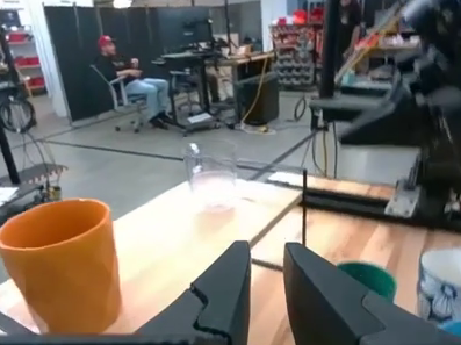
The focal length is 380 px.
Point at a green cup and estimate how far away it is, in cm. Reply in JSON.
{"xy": [371, 274], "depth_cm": 45.1}
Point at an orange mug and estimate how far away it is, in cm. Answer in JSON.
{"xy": [35, 256], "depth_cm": 26.0}
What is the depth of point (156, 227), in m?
0.473
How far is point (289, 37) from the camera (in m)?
4.706
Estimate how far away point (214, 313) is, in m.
0.065
